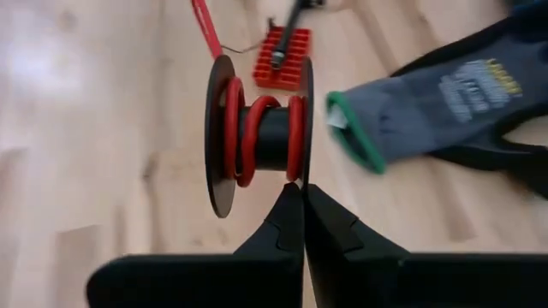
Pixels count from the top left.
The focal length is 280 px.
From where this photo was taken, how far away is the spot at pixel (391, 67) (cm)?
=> about 26.3 cm
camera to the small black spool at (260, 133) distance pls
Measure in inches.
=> about 4.3 in
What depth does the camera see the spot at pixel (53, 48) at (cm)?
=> about 34.7 cm
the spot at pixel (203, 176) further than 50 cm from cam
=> no
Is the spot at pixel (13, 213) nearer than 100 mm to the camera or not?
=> no
